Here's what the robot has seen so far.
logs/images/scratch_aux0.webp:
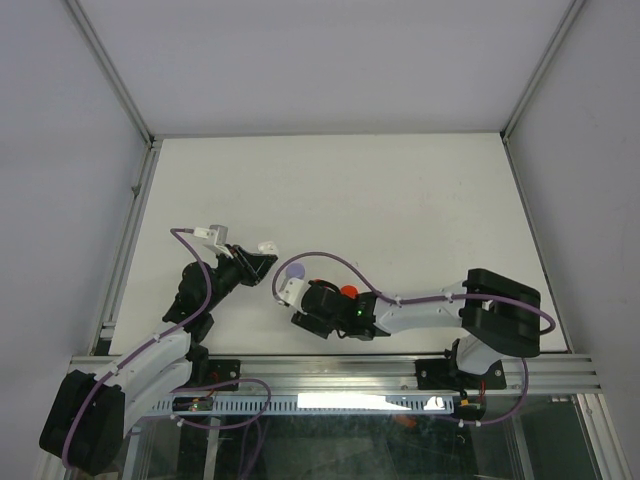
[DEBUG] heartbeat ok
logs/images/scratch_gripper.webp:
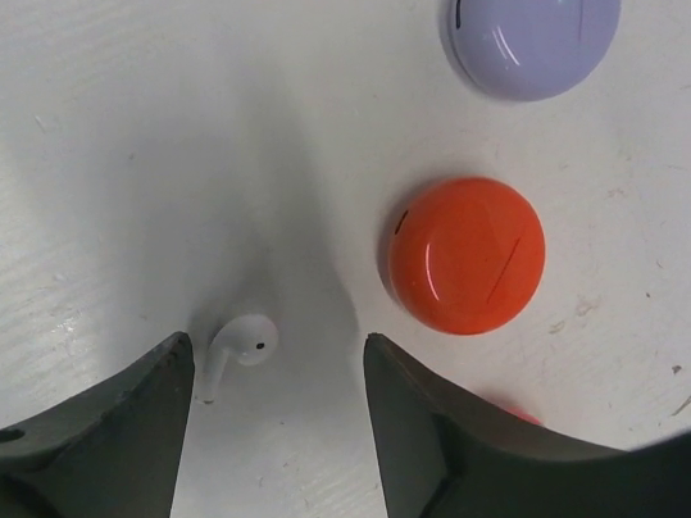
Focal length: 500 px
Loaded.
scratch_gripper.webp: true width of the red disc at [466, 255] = 4.7 centimeters
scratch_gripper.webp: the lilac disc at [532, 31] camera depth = 13.9 centimeters
